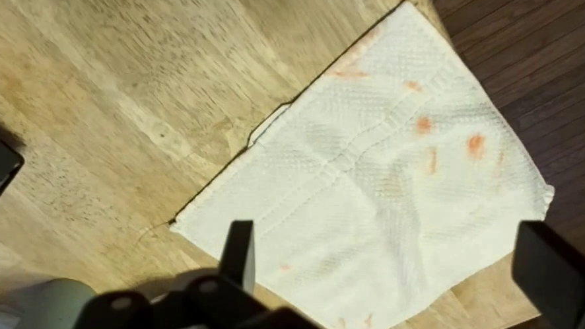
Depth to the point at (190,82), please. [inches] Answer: 14.6 inches.
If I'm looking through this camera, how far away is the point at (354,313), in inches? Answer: 20.5 inches.
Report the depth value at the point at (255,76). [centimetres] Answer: 37.1 centimetres.
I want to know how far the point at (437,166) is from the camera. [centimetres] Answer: 41.7 centimetres.
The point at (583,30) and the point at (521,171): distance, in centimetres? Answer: 113.3 centimetres.
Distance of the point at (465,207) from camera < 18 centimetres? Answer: No.
